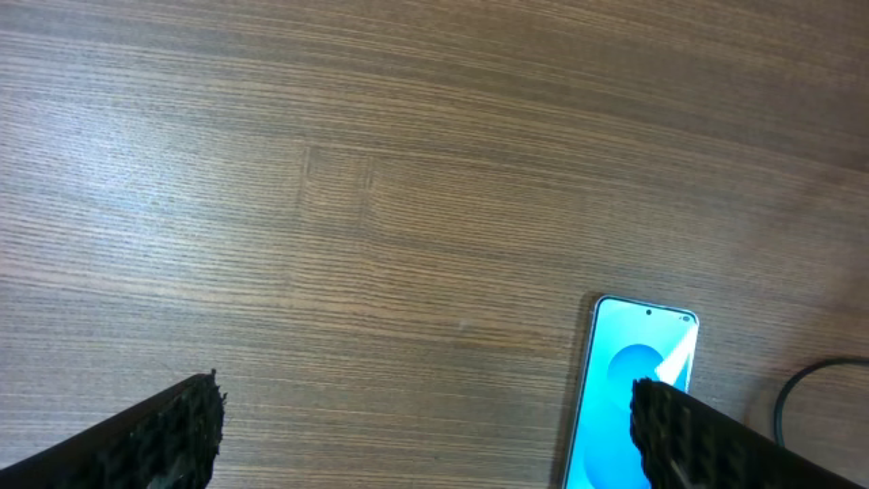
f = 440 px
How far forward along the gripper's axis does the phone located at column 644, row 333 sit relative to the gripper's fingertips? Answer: 152 mm.
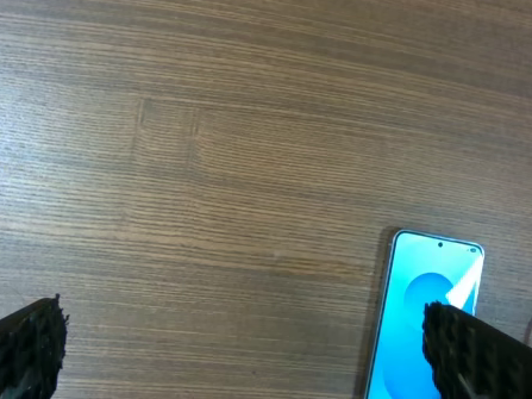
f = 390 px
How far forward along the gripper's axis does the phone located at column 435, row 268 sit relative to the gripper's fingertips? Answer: 151 mm.
